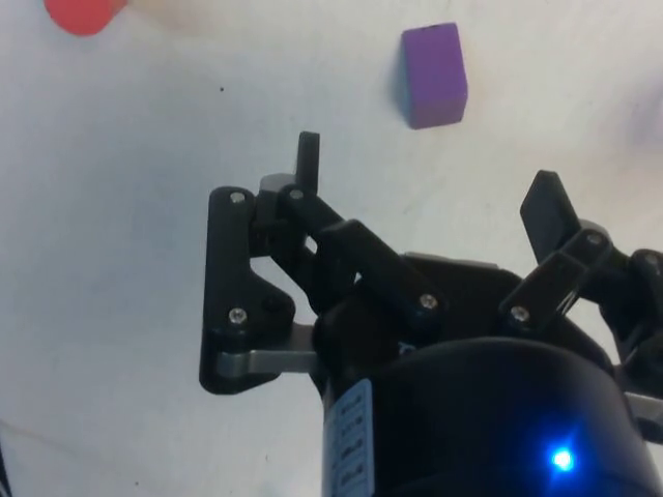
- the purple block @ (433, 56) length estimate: 54 mm
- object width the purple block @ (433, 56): 30 mm
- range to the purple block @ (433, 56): 328 mm
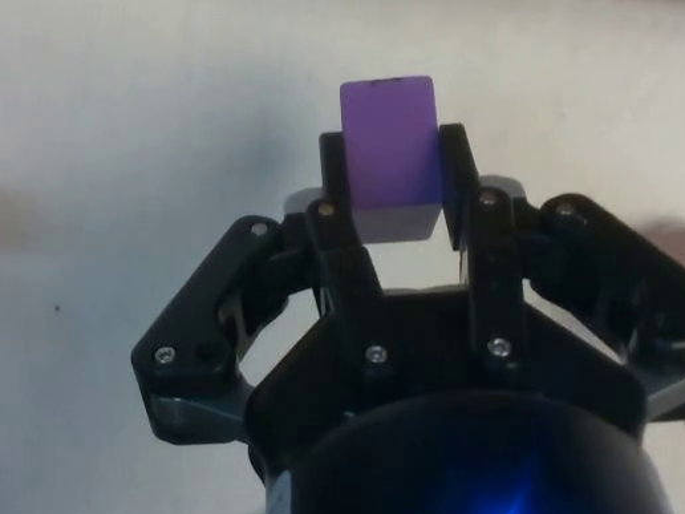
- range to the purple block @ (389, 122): 209 mm
